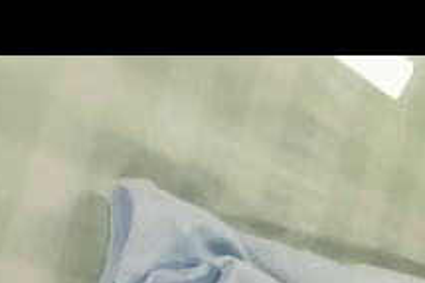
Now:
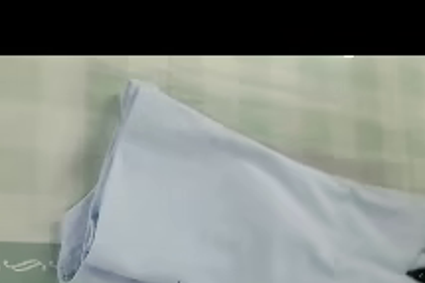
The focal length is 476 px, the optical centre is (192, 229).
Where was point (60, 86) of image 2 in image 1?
[239, 202]
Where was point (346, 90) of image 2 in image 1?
out of view
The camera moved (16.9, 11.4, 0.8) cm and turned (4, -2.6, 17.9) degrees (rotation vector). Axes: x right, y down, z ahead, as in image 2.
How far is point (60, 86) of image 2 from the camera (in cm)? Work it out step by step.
Match in image 1: (239, 202)
Lens distortion: small
Without the rotation = (239, 202) rotated by (-4, 2.6, -17.9) degrees = (255, 218)
Shift in x = 255 - 60 = 195 px
Pixels from centre = 255 - 192 = 63 px
Depth = (focal length * move right - pixels from centre * move ahead) / shift = (476 * 16.9 - 63 * 0.8) / 195 = (8044.4 - 50.4) / 195 = 7994 / 195 = 41.0 cm
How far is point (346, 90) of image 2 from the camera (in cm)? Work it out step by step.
Match in image 1: out of view, so can't triangulate
Estimated depth ≈ 54.5 cm
